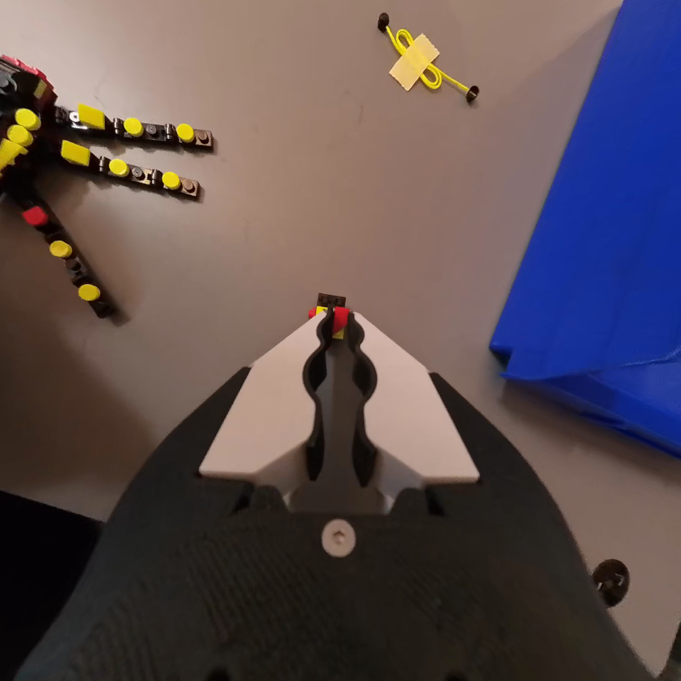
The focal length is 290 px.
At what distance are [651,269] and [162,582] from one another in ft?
0.54

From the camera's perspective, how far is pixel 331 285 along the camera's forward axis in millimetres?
169

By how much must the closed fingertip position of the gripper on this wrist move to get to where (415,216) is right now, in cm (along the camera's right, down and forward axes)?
(4.7, -6.3, 2.5)

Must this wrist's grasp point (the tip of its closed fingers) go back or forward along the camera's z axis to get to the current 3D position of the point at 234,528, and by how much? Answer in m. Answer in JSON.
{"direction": "back", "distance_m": 0.102}

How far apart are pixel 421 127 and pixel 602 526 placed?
299mm

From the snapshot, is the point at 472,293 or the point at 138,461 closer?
the point at 138,461

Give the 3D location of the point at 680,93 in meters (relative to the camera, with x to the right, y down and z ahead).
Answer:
(0.145, -0.106, 0.122)

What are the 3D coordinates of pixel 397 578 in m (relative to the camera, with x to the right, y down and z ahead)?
(0.009, 0.038, 0.045)

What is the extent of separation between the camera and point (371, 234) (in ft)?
0.57

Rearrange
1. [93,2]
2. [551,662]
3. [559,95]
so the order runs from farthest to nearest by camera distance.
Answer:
1. [559,95]
2. [93,2]
3. [551,662]

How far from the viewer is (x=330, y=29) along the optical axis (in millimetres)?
167

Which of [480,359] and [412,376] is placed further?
[480,359]

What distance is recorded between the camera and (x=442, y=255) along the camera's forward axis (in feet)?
0.59

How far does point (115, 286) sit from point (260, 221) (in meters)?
0.08

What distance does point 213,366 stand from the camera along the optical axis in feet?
0.52

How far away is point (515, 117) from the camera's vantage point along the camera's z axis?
0.618ft

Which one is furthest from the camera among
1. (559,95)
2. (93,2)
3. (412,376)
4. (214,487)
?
(559,95)

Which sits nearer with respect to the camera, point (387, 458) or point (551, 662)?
point (551, 662)

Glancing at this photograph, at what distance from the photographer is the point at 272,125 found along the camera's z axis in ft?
0.53

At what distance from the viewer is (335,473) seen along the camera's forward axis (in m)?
0.17

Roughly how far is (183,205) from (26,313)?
0.09 m

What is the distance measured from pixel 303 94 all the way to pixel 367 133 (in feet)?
0.14

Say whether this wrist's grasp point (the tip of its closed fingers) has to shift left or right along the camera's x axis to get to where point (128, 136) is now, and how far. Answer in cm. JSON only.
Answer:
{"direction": "left", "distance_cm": 10.8}

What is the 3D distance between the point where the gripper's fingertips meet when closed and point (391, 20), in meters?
0.18

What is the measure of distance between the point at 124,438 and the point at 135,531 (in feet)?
0.41

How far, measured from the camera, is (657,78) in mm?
139

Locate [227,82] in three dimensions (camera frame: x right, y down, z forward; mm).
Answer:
(-62, -142, 157)
